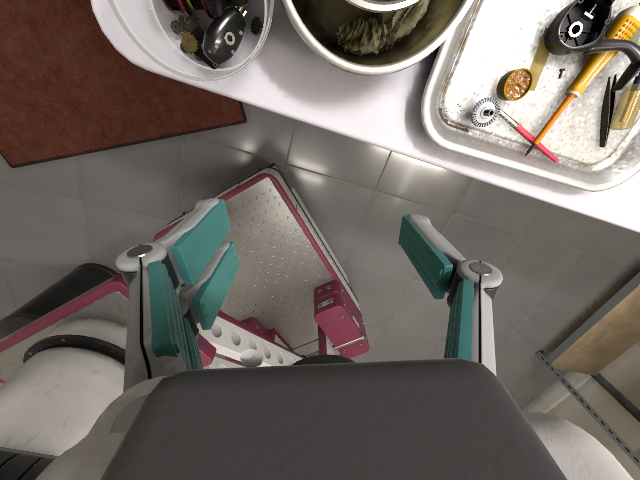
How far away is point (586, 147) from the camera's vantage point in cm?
31.5

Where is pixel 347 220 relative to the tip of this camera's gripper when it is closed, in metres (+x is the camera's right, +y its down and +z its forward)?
(0.130, -0.092, 1.031)

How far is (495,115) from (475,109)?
2.5cm

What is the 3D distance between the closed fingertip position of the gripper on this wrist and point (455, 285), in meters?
0.067

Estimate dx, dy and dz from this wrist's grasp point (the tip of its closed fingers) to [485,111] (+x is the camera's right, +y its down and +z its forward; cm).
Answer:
(18.2, -14.1, 13.9)

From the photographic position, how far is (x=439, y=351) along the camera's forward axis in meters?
1.638

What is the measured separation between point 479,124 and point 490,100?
24mm

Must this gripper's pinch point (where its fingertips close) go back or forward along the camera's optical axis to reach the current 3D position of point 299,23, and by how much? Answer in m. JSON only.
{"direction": "forward", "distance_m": 0.069}

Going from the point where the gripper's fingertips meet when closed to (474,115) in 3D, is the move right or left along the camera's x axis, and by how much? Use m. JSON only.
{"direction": "right", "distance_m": 0.173}

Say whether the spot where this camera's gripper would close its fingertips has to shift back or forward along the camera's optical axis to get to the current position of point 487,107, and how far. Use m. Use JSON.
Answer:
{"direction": "forward", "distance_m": 0.140}

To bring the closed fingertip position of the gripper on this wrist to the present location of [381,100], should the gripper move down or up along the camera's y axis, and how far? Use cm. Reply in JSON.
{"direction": "up", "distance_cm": 16.0}

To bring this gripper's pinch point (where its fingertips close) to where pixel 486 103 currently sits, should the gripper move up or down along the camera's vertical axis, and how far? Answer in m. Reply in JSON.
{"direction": "up", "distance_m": 0.150}

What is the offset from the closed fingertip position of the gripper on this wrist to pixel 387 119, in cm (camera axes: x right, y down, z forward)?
(8.1, -14.3, 16.0)

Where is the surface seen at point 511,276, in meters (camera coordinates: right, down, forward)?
(1.050, 0.200, 1.361)

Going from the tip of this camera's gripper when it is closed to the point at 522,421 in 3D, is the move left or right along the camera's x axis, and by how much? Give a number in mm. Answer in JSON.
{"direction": "right", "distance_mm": 16}

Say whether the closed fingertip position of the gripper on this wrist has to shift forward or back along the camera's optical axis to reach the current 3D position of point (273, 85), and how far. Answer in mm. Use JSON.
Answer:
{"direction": "forward", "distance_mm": 140}

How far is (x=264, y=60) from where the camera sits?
0.262 metres

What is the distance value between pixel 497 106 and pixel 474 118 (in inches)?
0.99

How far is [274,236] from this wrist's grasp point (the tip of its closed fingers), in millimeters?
805

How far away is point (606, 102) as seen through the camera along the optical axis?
0.940ft
